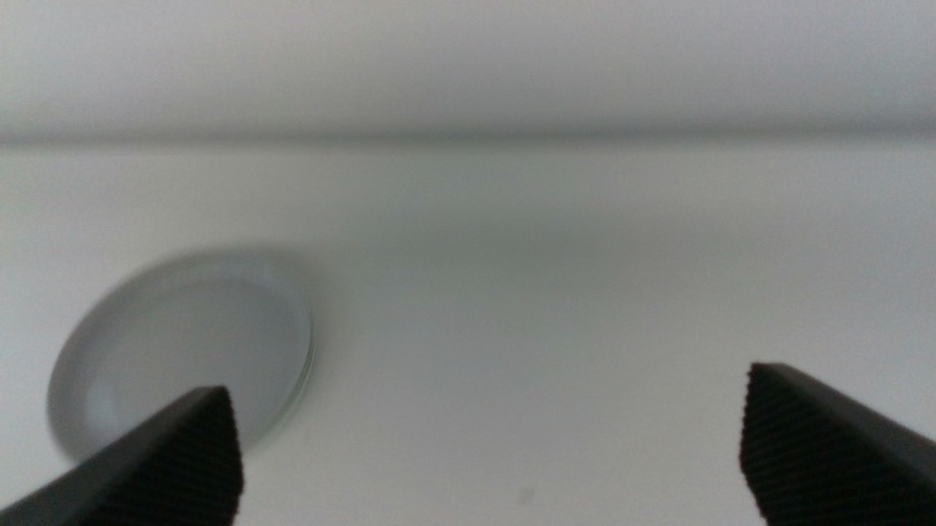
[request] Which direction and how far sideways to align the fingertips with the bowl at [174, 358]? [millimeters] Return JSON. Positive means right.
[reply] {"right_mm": -226}
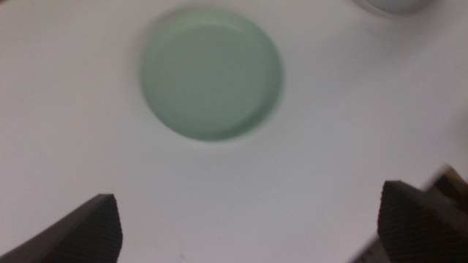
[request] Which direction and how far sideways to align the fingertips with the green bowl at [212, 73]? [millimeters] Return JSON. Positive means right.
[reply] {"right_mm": -32}
